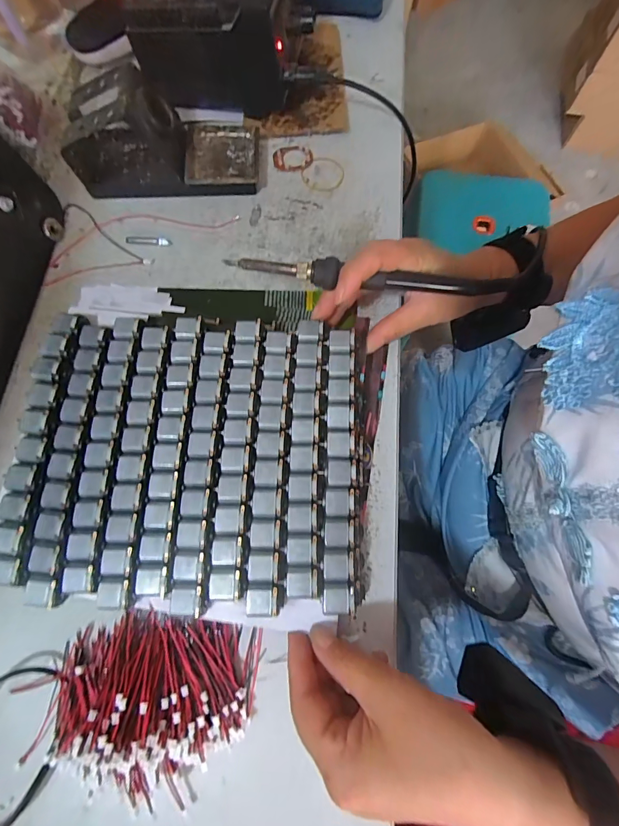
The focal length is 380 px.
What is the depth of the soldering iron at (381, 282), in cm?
27.8
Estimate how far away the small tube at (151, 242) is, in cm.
35.6
